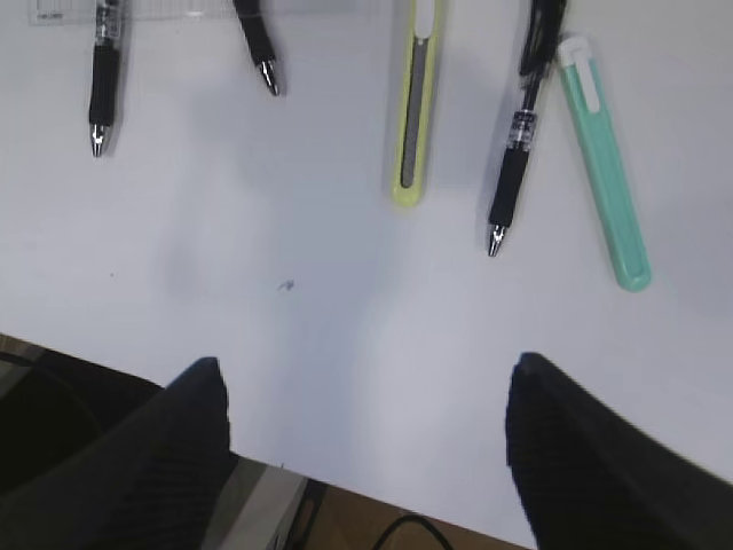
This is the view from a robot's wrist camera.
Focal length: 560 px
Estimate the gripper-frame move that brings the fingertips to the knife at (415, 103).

In the end effector's own frame, reaching the knife at (415, 103) takes a move of 29 mm to the right, 26 mm up and 182 mm forward.

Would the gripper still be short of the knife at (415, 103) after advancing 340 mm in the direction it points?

No.

